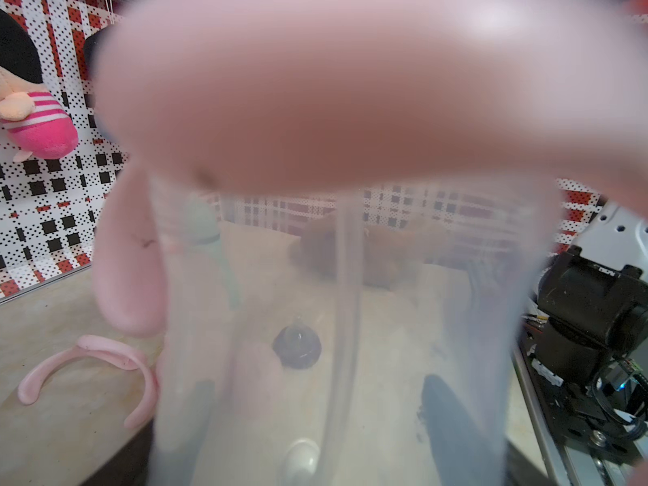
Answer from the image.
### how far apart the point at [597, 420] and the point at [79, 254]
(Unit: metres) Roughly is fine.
Approximately 0.84 metres.

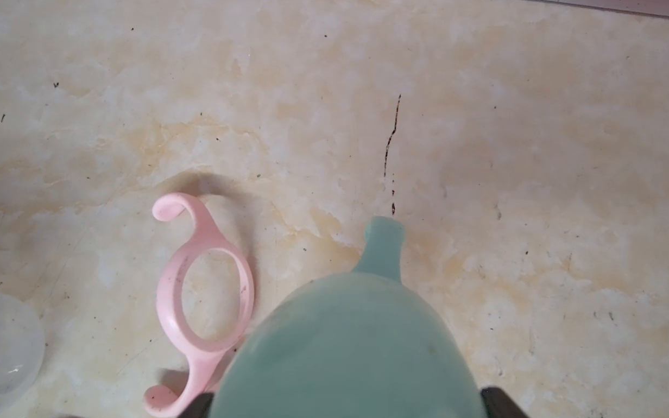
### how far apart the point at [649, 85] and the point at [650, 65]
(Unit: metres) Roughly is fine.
Approximately 0.02 metres.

